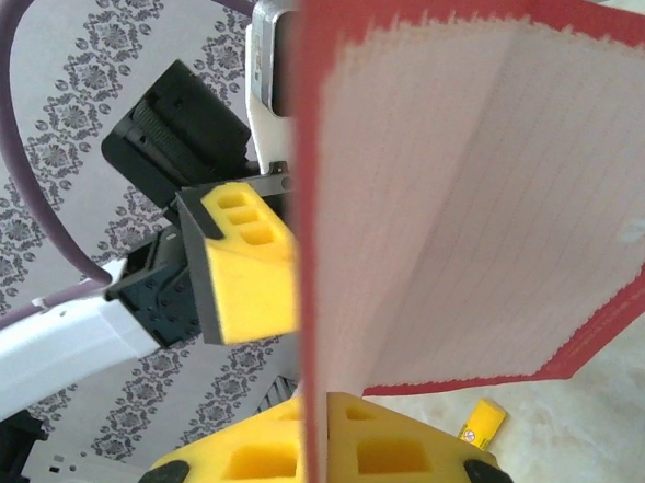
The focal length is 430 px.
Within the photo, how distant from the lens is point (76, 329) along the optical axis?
10.88 inches

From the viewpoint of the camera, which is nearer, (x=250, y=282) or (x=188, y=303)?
(x=250, y=282)

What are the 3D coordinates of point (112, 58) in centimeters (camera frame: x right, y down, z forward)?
(-28.0, -24.4, 57.4)

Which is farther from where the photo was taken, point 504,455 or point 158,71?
point 158,71

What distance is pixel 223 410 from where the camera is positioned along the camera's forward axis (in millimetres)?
772

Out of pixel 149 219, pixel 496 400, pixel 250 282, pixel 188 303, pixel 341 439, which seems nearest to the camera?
pixel 341 439

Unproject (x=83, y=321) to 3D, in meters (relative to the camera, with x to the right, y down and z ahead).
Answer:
(-0.154, 0.052, 0.274)

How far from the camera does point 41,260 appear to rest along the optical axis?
2.012 ft

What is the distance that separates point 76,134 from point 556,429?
651mm

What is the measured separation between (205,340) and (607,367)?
1.074 feet

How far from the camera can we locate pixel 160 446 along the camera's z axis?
2.475ft

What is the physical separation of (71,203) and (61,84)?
158 mm

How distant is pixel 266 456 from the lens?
2.78 inches

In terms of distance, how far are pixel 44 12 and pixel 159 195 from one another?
456mm

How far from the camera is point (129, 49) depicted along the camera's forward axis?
577 mm

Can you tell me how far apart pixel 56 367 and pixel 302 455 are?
291 mm

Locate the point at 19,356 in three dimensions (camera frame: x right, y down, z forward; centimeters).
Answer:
(-20.1, 7.6, 28.0)

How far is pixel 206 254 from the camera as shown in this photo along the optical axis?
0.420 feet

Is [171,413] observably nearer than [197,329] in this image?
No

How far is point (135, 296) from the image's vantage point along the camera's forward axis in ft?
0.877

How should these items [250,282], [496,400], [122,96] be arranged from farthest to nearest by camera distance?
1. [122,96]
2. [496,400]
3. [250,282]

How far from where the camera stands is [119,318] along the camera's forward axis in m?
0.273

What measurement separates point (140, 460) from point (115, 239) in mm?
411
